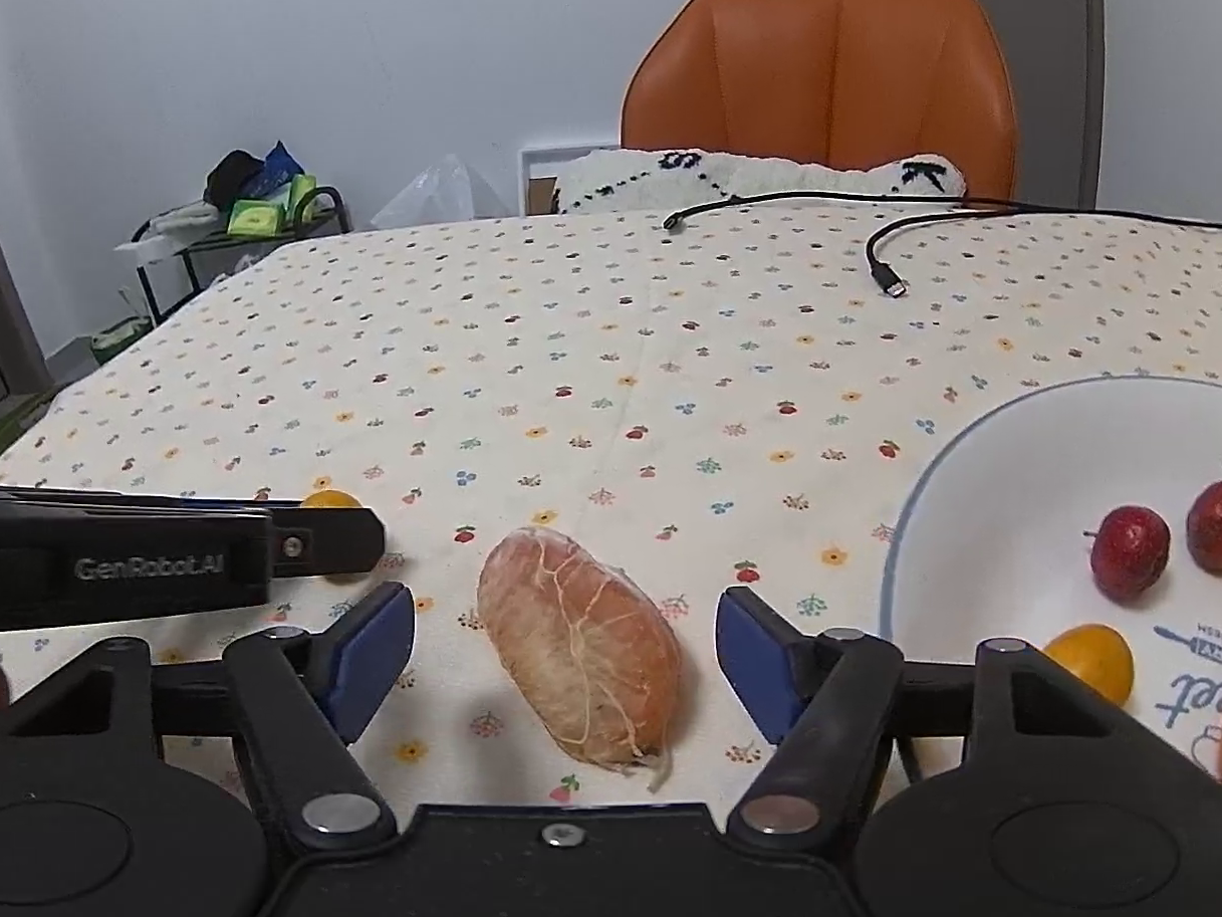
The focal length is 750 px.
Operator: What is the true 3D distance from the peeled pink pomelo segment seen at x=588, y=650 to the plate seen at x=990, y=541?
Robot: I'd say 0.103 metres.
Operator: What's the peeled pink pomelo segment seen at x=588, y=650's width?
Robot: 0.038 metres or so.
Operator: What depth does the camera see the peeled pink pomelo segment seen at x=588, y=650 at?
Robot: I'd estimate 0.168 metres.
